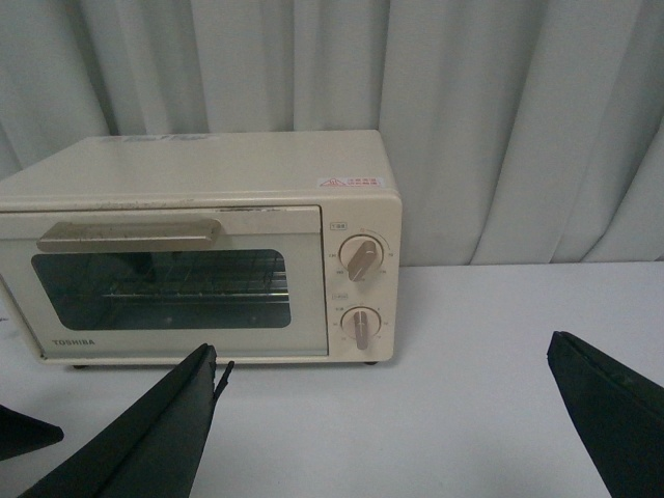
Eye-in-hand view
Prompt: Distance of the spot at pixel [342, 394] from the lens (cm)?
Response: Depth: 40.6 cm.

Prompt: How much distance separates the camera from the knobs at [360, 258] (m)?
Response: About 0.336 m.

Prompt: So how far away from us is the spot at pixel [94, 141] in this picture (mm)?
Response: I'd say 466 mm.

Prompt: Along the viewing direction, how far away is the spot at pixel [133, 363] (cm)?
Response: Around 41.0 cm.

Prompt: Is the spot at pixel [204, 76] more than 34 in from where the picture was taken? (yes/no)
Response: No

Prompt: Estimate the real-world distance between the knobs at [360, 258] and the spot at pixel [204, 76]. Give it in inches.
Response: 10.8 in or so.

